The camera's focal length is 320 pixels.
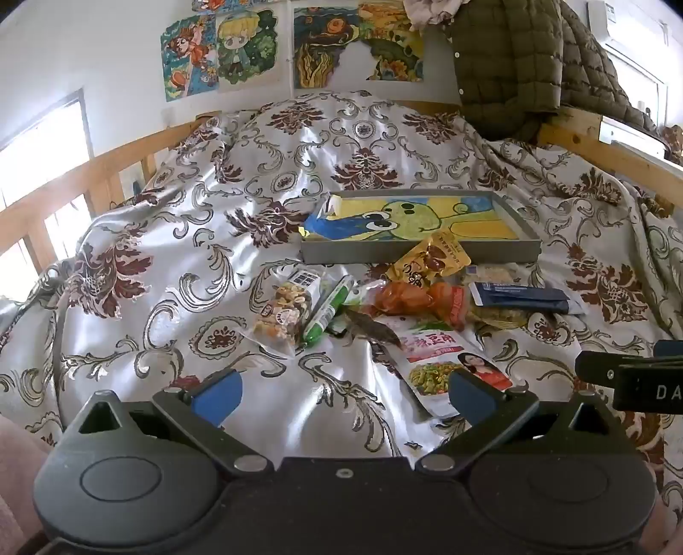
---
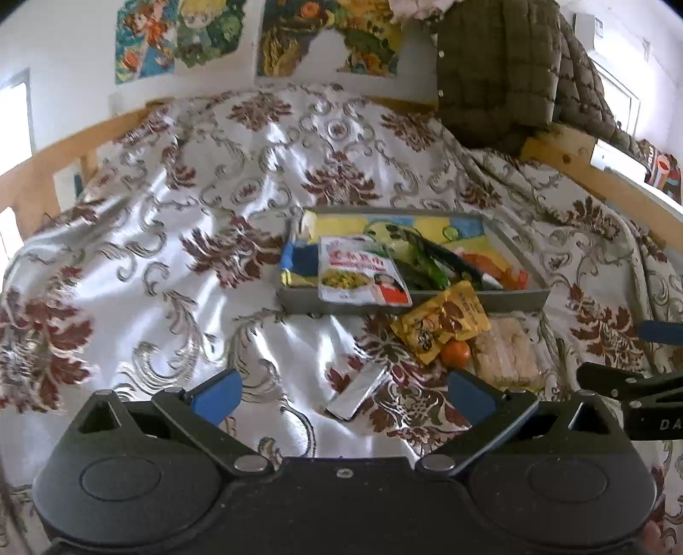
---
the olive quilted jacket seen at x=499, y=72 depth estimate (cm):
65
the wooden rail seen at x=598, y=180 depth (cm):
51
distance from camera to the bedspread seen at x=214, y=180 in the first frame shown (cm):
60
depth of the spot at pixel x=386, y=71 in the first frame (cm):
103
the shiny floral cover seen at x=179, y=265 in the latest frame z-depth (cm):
35
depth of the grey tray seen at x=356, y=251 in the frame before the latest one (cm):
43
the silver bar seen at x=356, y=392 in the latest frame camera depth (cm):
28
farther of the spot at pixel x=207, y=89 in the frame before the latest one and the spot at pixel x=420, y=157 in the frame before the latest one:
spot at pixel x=207, y=89 in the frame before the latest one
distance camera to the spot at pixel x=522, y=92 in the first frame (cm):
66
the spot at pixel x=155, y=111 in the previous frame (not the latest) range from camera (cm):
101
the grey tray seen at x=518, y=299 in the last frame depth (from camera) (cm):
36
